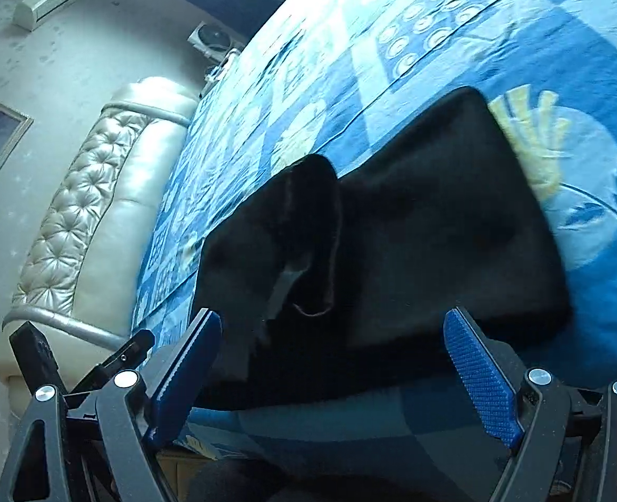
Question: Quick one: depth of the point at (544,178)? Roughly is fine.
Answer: 0.15 meters

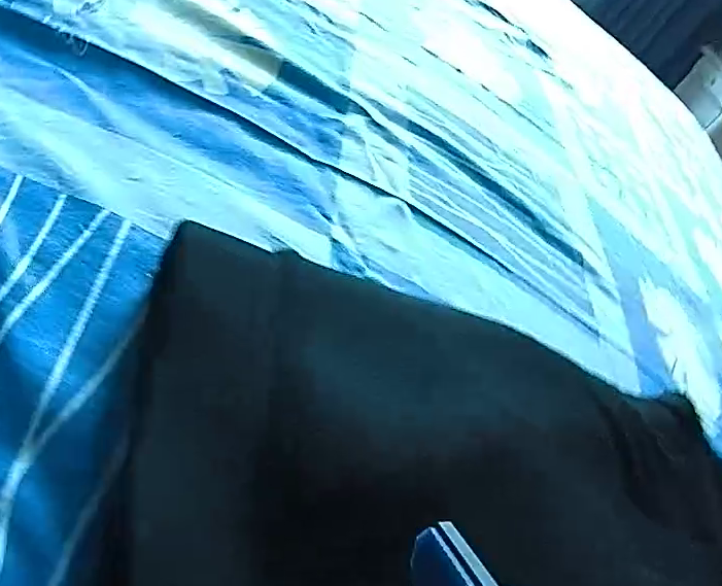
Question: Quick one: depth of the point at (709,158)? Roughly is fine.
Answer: 1.34 meters

